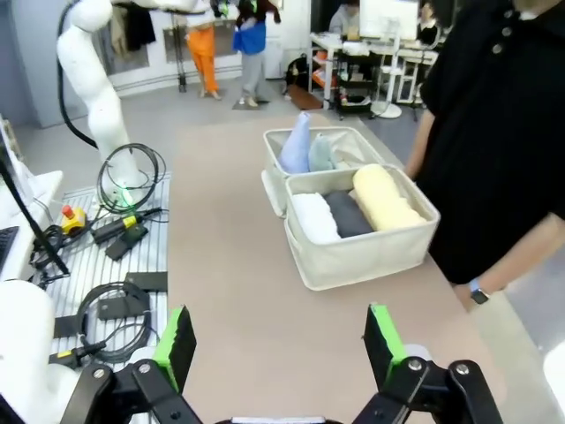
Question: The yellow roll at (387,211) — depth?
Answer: It's about 63.6 cm away.

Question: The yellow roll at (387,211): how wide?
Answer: Close to 9.0 cm.

